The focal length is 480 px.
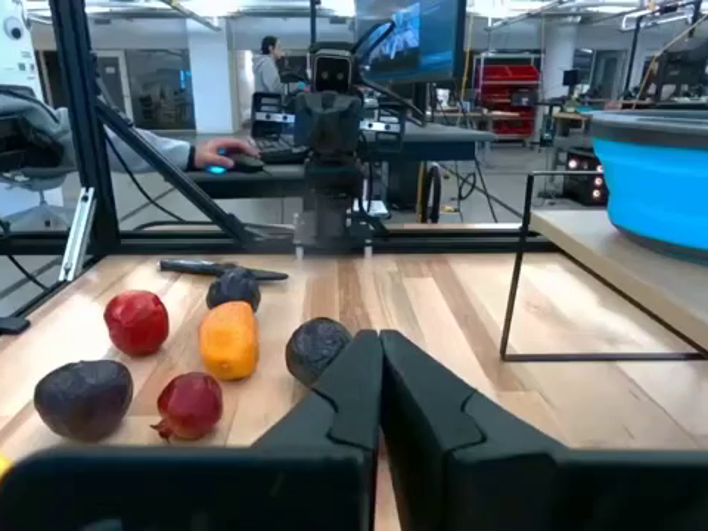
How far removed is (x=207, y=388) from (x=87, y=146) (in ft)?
1.594

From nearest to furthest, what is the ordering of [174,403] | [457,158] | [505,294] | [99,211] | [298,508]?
[298,508] < [174,403] < [505,294] < [99,211] < [457,158]

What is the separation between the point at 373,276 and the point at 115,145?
0.439 metres

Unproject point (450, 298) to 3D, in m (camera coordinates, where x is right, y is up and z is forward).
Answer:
(0.120, -0.042, 0.608)

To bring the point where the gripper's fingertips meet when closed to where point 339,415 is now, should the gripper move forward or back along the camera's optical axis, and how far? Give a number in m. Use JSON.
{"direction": "back", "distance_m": 0.042}

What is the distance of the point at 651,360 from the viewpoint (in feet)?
1.565

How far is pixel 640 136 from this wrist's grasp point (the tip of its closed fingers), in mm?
246

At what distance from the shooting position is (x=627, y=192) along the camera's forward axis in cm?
31.4

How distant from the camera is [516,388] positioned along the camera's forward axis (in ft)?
1.398

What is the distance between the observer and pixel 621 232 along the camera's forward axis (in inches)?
13.29

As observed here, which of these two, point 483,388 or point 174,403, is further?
point 483,388

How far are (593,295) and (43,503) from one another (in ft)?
2.208

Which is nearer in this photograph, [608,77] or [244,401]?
[244,401]

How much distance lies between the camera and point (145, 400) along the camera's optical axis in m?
0.395

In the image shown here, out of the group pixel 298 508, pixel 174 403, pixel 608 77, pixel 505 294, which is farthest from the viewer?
pixel 608 77

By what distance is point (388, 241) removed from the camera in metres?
0.784

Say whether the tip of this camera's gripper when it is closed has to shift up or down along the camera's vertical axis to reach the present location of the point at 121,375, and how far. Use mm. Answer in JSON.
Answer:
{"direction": "down", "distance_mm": 63}

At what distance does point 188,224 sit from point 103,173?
180 millimetres

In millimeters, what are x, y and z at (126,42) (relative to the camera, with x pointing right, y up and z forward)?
(-2159, 2114, 4472)

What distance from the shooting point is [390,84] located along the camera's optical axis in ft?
4.024

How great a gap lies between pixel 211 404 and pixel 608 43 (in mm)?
5331

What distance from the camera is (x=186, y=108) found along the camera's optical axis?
4675 millimetres

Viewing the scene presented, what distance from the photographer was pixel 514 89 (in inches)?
188.33

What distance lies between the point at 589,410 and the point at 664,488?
41.3 centimetres

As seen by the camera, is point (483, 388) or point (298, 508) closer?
point (298, 508)

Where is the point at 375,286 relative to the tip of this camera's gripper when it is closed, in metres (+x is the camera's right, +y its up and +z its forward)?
(0.021, -0.009, 0.531)

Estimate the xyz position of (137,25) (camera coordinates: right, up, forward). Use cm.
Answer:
(-202.1, 223.9, 442.0)
